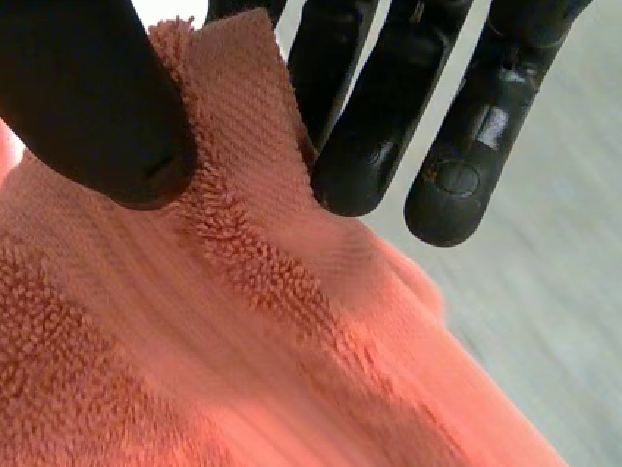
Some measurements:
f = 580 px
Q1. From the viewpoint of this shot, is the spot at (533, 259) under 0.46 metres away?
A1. Nope

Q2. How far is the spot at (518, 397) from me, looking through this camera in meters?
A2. 0.565 metres

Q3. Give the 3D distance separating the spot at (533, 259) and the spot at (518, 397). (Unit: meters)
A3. 0.133 metres

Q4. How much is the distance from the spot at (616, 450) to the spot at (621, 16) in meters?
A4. 0.402 metres

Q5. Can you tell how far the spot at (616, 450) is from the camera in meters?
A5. 0.521 metres

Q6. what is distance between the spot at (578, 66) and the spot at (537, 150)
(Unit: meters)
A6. 0.090 metres

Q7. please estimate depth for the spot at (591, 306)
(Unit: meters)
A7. 0.549 metres

